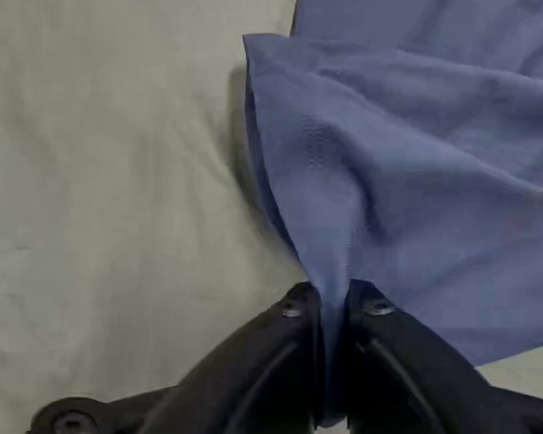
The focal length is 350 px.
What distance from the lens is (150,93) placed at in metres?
0.188

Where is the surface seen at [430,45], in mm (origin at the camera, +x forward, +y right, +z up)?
(189, 101, 107)

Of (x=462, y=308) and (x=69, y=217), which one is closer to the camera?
(x=462, y=308)

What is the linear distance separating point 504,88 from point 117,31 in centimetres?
25.3

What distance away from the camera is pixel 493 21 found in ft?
0.575

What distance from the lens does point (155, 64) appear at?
0.634ft

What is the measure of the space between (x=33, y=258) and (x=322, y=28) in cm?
22.0

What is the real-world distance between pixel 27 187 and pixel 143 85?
9.2cm

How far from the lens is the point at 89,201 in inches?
6.88

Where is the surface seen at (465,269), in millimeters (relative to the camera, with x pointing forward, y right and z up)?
(135, 81, -26)

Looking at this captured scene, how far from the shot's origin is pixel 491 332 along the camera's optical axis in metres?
0.130

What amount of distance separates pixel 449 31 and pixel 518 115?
0.075 metres

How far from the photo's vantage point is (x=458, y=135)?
17.6 centimetres

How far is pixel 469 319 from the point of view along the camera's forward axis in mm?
132

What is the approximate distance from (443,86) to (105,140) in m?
0.193

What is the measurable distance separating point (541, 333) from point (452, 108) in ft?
0.426

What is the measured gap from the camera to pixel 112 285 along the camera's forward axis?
0.165m

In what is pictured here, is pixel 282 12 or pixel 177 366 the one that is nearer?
pixel 177 366

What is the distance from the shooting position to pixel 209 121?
0.183 m

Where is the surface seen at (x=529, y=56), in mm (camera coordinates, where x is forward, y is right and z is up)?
(159, 158, 92)
